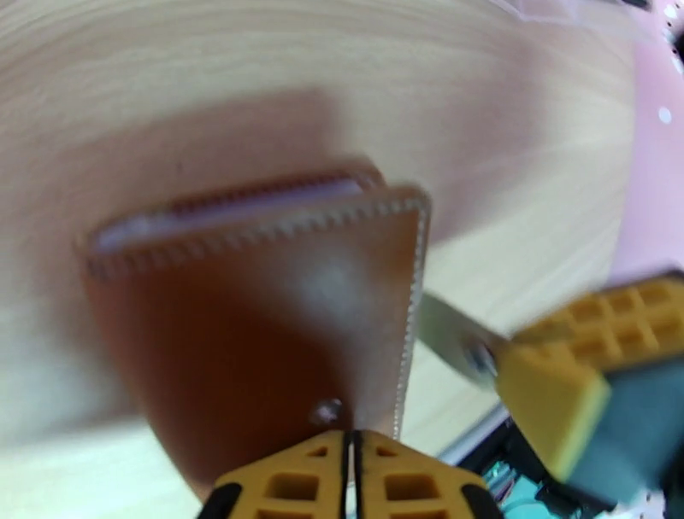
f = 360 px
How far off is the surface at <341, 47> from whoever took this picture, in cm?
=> 8.0
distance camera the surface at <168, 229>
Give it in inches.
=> 2.4
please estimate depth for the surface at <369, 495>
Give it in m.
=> 0.060
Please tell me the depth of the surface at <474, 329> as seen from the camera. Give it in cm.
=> 10.4
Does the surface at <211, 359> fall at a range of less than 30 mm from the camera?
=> No.
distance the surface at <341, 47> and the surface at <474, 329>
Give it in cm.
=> 8.9
